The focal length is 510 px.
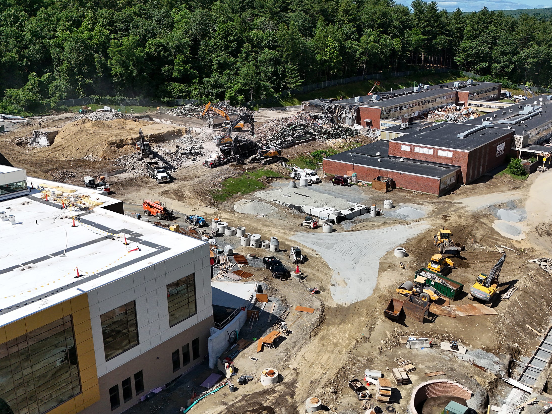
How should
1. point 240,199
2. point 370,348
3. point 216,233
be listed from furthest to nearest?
point 240,199 > point 216,233 > point 370,348

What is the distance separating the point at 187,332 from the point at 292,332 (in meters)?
7.70

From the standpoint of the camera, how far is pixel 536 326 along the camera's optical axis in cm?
3655

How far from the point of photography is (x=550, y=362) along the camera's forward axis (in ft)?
107

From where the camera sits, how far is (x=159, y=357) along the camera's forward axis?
97.8 ft

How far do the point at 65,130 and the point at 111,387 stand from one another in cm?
6077

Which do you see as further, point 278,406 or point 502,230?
point 502,230

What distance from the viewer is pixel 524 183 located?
6943 centimetres

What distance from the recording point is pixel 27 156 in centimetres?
7382

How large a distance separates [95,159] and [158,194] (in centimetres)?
1591

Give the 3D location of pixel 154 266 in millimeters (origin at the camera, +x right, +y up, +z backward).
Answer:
(-6587, -3258, -28404)

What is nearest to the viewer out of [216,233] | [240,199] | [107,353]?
[107,353]

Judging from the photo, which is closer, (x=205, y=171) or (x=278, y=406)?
(x=278, y=406)

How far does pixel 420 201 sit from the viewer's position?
6119 cm

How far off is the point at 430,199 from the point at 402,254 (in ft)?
59.6

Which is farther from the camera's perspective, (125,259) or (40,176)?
(40,176)

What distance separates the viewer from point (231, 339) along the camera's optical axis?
33.5 m

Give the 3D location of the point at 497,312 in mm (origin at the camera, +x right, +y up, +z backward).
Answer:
(16779, -8007, -37443)

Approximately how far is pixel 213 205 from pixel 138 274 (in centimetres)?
3330

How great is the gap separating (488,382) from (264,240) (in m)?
25.5

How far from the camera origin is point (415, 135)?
76706mm

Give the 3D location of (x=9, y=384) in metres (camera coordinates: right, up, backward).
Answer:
(-11.75, -7.83, -23.46)

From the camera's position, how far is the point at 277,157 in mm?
75326
